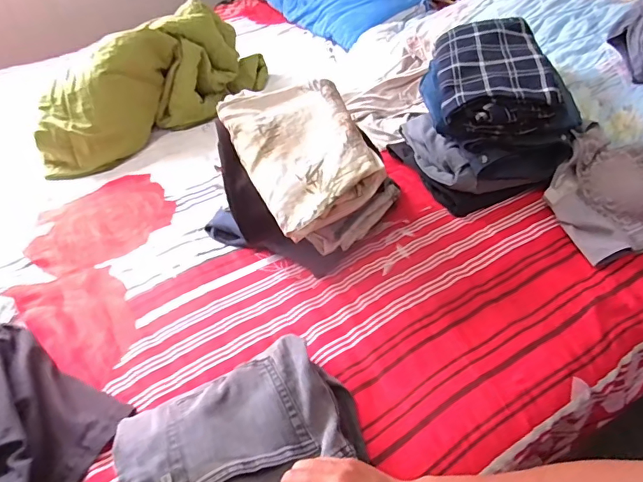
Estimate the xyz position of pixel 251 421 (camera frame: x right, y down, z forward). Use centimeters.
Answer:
(-6.8, 18.4, 49.3)

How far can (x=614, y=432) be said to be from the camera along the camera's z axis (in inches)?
36.44

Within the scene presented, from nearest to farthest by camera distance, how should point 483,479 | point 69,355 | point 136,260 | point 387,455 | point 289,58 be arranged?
point 483,479, point 387,455, point 69,355, point 136,260, point 289,58

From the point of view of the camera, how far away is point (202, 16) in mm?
1064

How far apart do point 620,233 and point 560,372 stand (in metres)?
0.26

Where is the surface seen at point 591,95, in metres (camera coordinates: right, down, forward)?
(0.478, -0.257, 0.750)

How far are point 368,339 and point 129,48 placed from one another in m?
0.78

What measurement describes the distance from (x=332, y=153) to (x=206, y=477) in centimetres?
41.3

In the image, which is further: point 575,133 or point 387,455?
point 575,133

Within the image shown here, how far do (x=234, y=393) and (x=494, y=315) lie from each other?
0.34m

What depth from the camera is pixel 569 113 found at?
2.215ft

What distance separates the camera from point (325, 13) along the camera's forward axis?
138.8cm

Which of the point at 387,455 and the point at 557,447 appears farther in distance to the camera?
the point at 557,447

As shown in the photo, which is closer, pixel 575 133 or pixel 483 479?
pixel 483 479

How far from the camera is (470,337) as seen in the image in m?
0.59

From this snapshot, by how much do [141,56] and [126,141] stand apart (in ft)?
0.59

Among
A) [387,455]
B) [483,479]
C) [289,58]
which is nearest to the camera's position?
[483,479]

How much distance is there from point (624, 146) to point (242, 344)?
644 millimetres

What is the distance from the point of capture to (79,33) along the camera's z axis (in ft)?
7.05

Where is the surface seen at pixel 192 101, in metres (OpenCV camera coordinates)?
(-0.285, -0.317, 1.078)

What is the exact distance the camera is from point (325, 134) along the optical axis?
26.33 inches

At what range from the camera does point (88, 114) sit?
3.212 feet

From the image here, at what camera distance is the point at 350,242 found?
703 millimetres
